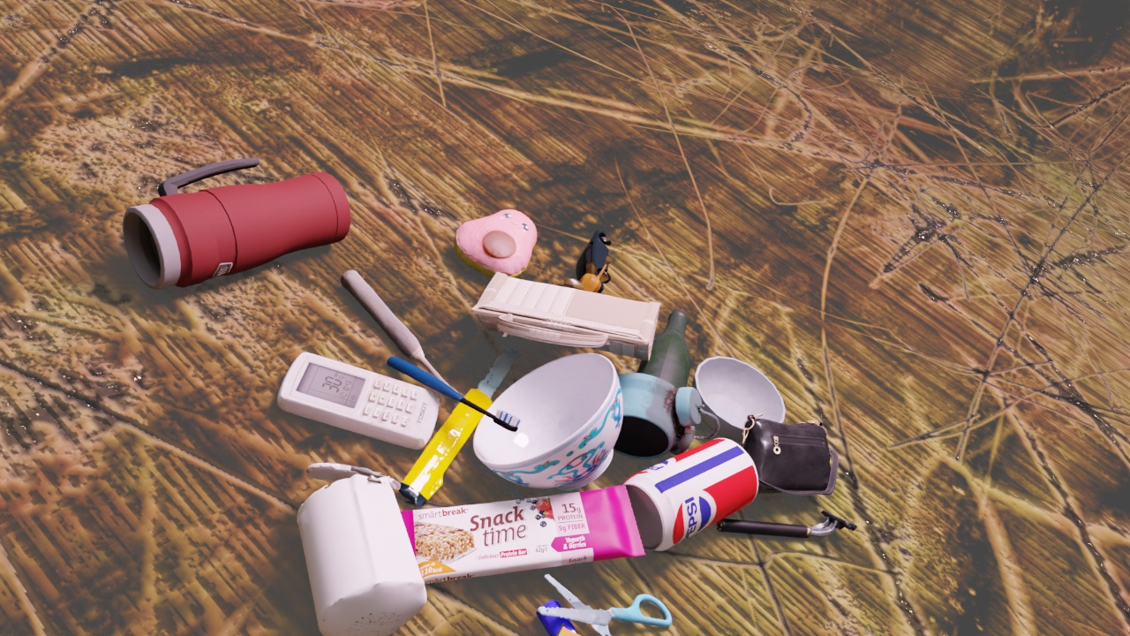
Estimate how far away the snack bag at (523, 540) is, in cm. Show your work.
Opposite edges: (411, 548), (635, 520)
Real size parallel to the image plane: about 18.6 cm
Size in pixels = sqrt((635 - 411)^2 + (548 - 520)^2) = 226 px
Focal length: about 810 px
Depth = focal length * real size / size in pixels = 810 * 18.6 / 226 = 66.7 cm
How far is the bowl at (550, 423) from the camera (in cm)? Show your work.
Opposite edges: (475, 428), (621, 427)
Real size parallel to the image plane: about 13.1 cm
Size in pixels = sqrt((621 - 475)^2 + (428 - 427)^2) = 146 px
Depth = focal length * real size / size in pixels = 810 * 13.1 / 146 = 72.7 cm
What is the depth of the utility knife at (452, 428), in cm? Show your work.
Opposite edges: (513, 350), (411, 500)
Real size parallel to the image plane: about 17.0 cm
Size in pixels = sqrt((513 - 411)^2 + (500 - 350)^2) = 181 px
Depth = focal length * real size / size in pixels = 810 * 17.0 / 181 = 76.1 cm
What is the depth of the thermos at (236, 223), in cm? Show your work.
Opposite edges: (125, 249), (343, 187)
Real size parallel to the image plane: about 22.2 cm
Size in pixels = sqrt((343 - 125)^2 + (249 - 187)^2) = 227 px
Depth = focal length * real size / size in pixels = 810 * 22.2 / 227 = 79.2 cm
